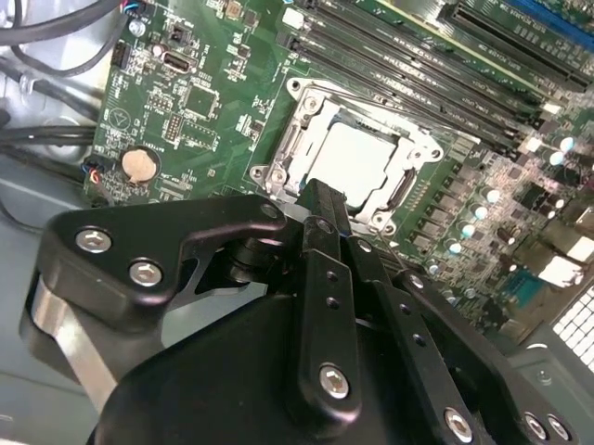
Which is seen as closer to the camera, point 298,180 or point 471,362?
point 471,362

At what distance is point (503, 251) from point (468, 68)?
13.0 centimetres

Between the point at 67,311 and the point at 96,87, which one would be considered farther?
the point at 96,87

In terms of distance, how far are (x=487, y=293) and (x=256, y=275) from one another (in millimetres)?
224

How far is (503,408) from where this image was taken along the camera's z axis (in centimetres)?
8.4

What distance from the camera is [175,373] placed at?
0.06 m

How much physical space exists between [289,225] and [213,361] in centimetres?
6.3

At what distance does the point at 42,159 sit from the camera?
23.8cm

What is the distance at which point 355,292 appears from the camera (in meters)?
0.11

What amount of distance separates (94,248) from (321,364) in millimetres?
49

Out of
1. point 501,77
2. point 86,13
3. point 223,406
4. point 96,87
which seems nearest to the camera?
point 223,406

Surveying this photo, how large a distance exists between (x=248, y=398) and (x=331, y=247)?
0.06m

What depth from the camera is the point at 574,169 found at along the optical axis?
0.749 ft

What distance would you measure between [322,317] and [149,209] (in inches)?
1.92

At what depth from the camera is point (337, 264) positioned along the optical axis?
4.07 inches

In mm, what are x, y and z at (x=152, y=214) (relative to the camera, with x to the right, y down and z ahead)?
(-34, -1, 88)

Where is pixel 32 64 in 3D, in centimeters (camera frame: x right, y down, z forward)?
(-15.5, -9.1, 21.3)

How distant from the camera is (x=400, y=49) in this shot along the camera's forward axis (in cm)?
19.7

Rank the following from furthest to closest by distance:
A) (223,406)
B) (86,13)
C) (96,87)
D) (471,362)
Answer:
(96,87) > (86,13) > (471,362) > (223,406)

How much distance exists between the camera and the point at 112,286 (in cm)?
6.6

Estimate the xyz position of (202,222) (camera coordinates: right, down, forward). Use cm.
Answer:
(-2.4, 0.1, 9.5)

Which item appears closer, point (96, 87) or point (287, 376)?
point (287, 376)

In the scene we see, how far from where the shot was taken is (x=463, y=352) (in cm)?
10.0
